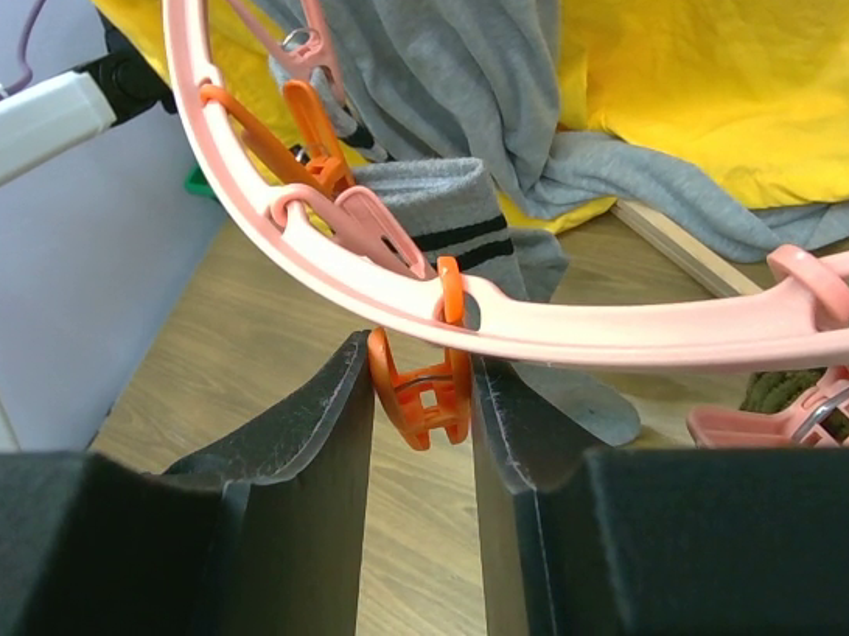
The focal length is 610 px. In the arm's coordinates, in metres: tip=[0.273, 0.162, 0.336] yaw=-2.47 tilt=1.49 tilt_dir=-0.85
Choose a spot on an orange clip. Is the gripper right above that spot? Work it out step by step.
Orange clip: pixel (448, 380)
Where the gripper would land: (422, 346)
Offset right in the image ≈ 0.010 m
Offset up in the image ≈ -0.014 m
Image right, in the arm's axes = (cos(yaw), sin(yaw)) = (cos(-2.47), sin(-2.47)) = (-0.783, -0.622)
Image up, in the arm's axes = (-sin(yaw), cos(yaw)) = (0.622, -0.783)
Move = offset right × image right + offset up × image up = 0.010 × (-0.783, -0.622) + (-0.014) × (0.622, -0.783) = (-0.017, 0.005) m
New position = tip + move = (0.273, 0.162) + (-0.017, 0.005) = (0.256, 0.167) m
Distance to move = √((-0.017)² + 0.005²) = 0.018 m
Lined up (within 0.02 m)? 0.018 < 0.02, so yes
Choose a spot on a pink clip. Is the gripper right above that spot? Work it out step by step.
Pink clip: pixel (316, 53)
Where the gripper would land: (422, 346)
Offset right in the image ≈ -0.039 m
Offset up in the image ≈ 0.122 m
Image right, in the arm's axes = (cos(yaw), sin(yaw)) = (cos(-2.47), sin(-2.47)) = (-0.783, -0.622)
Image up, in the arm's axes = (-sin(yaw), cos(yaw)) = (0.622, -0.783)
Move = offset right × image right + offset up × image up = -0.039 × (-0.783, -0.622) + 0.122 × (0.622, -0.783) = (0.106, -0.071) m
New position = tip + move = (0.273, 0.162) + (0.106, -0.071) = (0.379, 0.091) m
Distance to move = √(0.106² + (-0.071)²) = 0.128 m
Lined up (within 0.02 m)? 0.128 ≥ 0.02, so no
